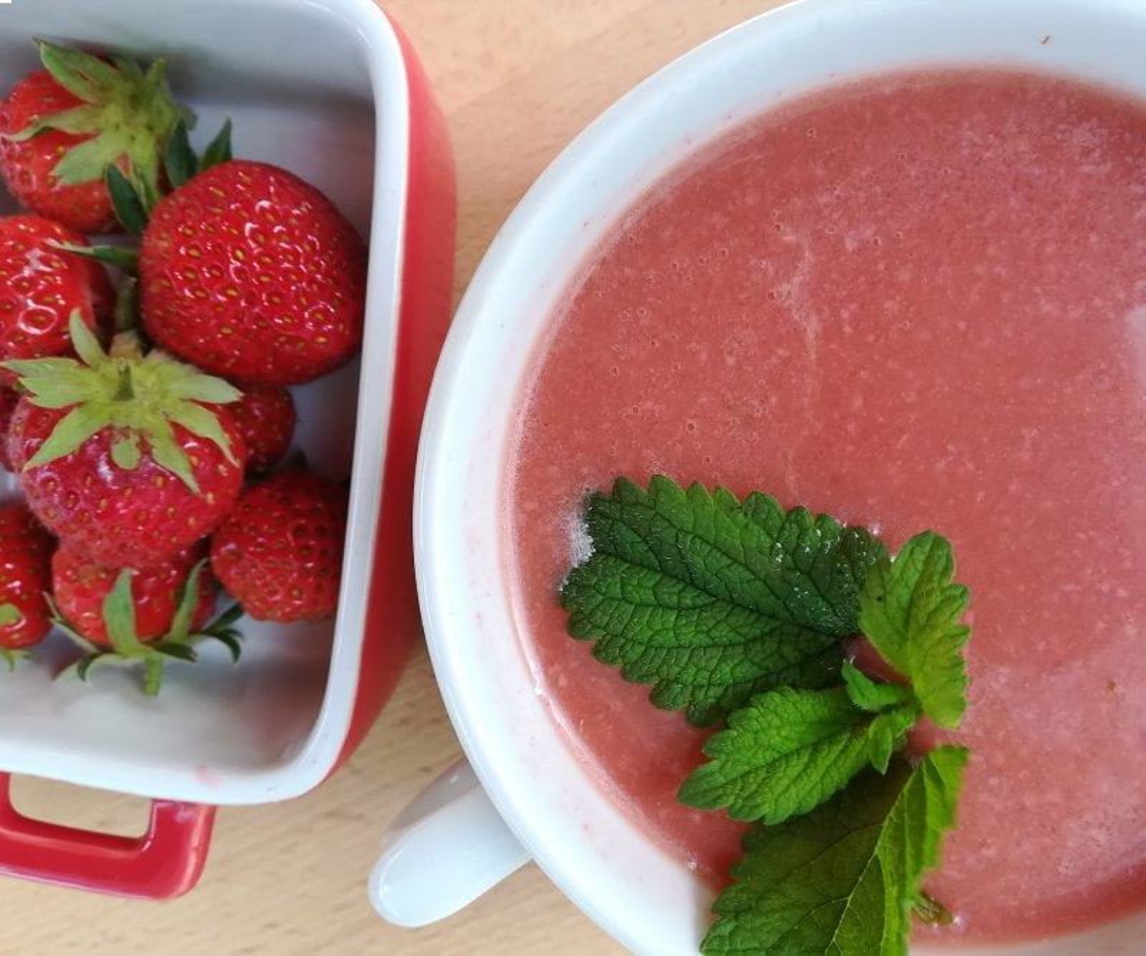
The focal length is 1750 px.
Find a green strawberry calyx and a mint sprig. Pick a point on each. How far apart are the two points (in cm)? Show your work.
Green strawberry calyx: pixel (158, 647), depth ≈ 23.4 cm
Mint sprig: pixel (716, 594), depth ≈ 20.2 cm
Difference in the image plane ≈ 7.3 cm
Depth difference = 23.4 - 20.2 = 3.2 cm
Distance = √(difference in the image plane² + depth difference²) = √(7.3² + 3.2²) = 8.0 cm
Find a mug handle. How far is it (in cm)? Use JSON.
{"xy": [443, 852], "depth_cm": 20.1}
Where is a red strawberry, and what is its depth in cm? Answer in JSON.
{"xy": [254, 277], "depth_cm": 21.4}
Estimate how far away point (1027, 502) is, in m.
0.204
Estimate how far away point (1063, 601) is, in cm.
20.7
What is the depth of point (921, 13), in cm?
18.3
